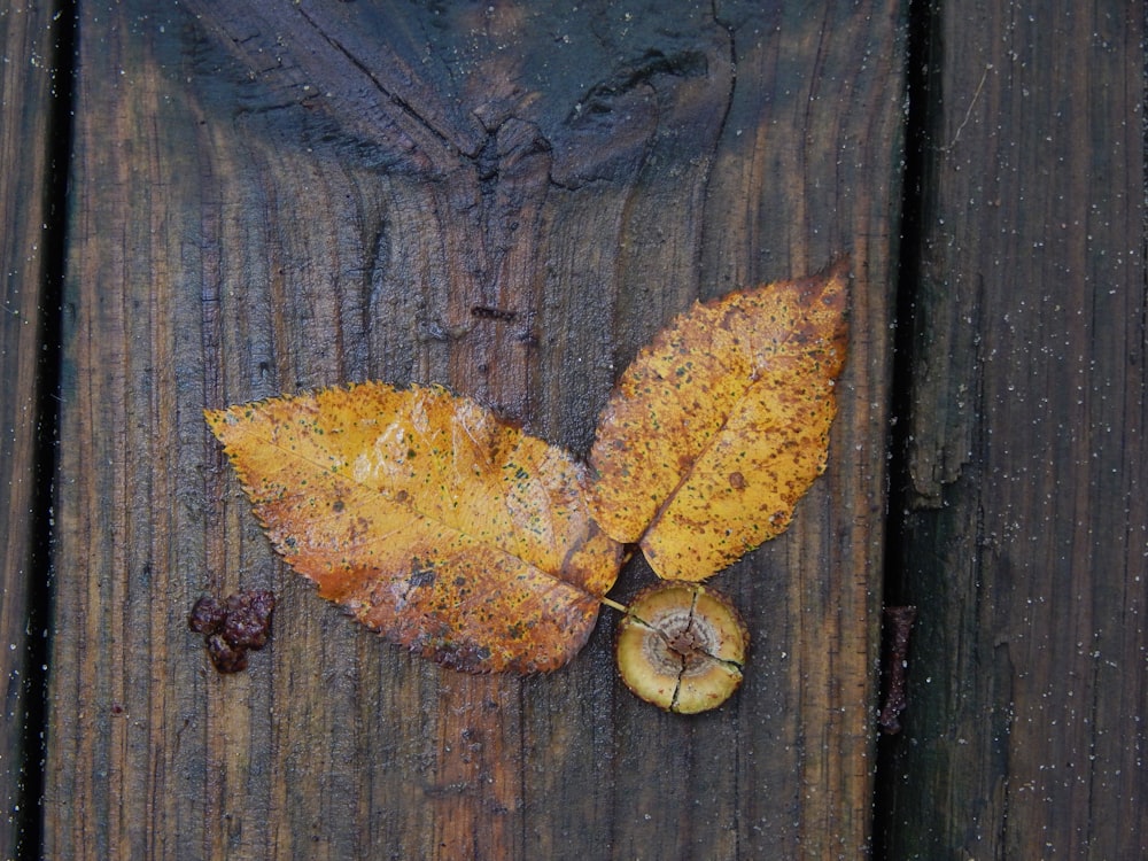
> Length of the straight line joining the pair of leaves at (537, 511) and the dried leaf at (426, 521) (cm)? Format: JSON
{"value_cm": 1.9}
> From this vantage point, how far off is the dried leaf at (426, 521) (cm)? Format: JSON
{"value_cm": 17.9}
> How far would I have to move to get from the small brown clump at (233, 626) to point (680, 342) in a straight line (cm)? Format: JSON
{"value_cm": 8.9}
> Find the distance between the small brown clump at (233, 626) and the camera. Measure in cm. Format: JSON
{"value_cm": 18.3}
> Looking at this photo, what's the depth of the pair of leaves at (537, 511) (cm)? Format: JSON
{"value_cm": 17.9}
